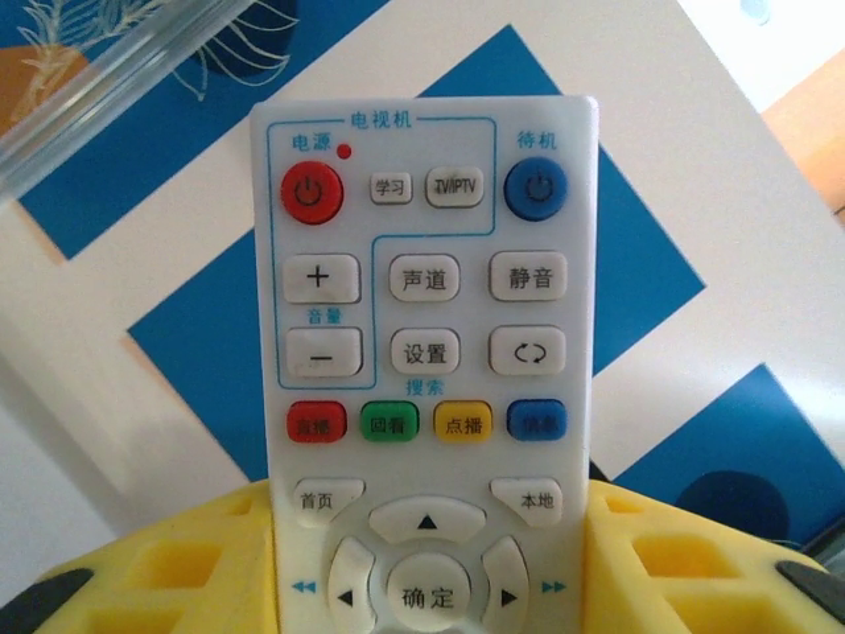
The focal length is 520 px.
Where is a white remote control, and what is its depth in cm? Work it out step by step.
Location: (427, 225)
Opposite edges: (263, 365), (590, 365)
Span in pixels = 590 - 263 = 327 px
Real span ≈ 4.7 cm
Distance from the camera = focal length · real span / span in pixels = 520 · 4.7 / 327 = 7.5 cm
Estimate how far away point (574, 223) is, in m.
0.072
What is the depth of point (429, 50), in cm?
63.1
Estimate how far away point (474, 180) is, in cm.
7.1
